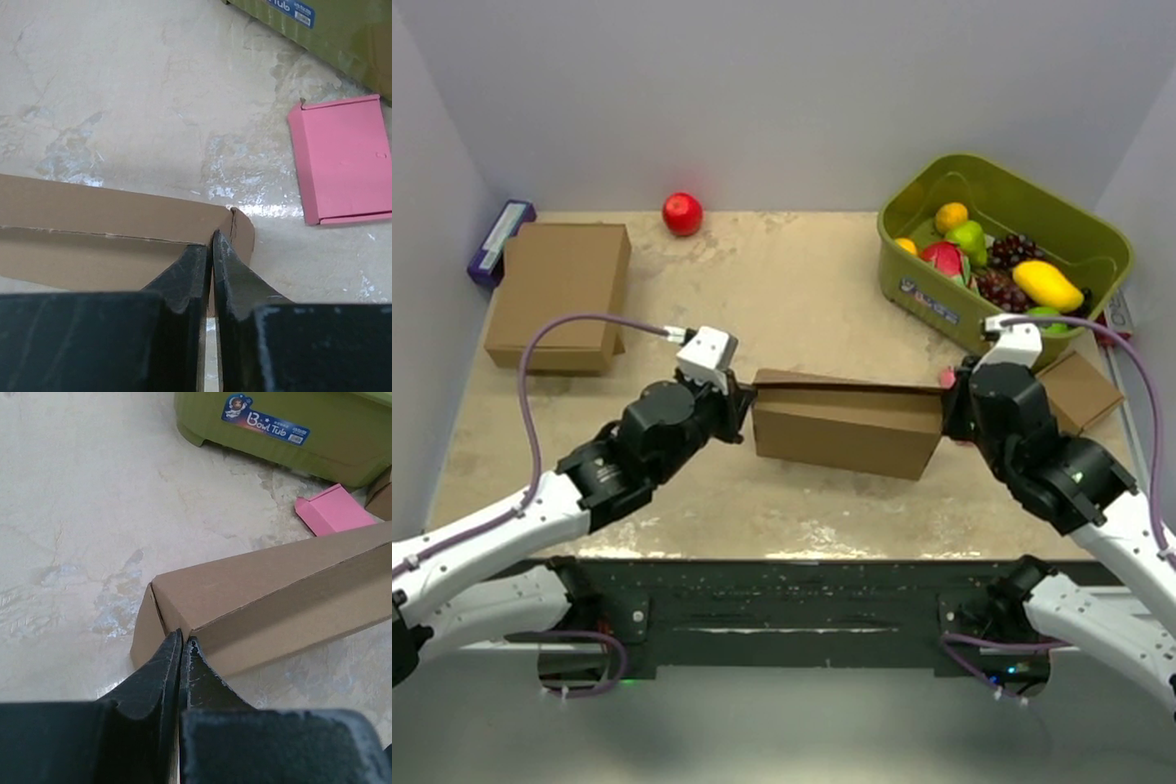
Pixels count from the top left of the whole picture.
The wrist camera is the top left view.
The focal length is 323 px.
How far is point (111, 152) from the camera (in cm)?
40.4
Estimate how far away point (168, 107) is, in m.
0.401
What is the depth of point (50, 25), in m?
0.457
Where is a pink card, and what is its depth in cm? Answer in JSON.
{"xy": [345, 159], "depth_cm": 32.6}
